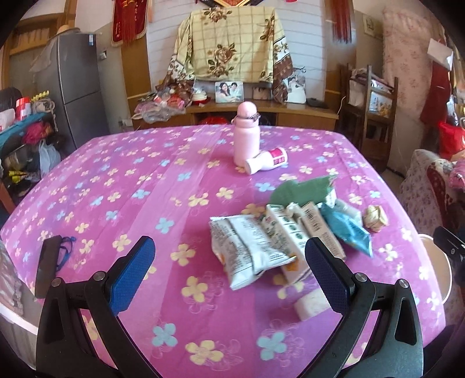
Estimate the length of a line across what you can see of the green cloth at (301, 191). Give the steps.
Physical size ≈ 3.9 cm
Edge pixels: (300, 181), (303, 205)
Size in pixels = √((303 - 300)² + (205 - 181)²) = 24 px
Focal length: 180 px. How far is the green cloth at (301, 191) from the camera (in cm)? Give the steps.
Depth = focal length × physical size / size in pixels = 180 × 3.9 / 24 = 29.2 cm
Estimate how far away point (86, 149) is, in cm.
72.7
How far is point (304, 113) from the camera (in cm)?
126.5
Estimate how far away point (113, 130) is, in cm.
182.7
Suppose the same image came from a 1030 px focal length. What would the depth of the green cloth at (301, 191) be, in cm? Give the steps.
Depth = focal length × physical size / size in pixels = 1030 × 3.9 / 24 = 167.4 cm
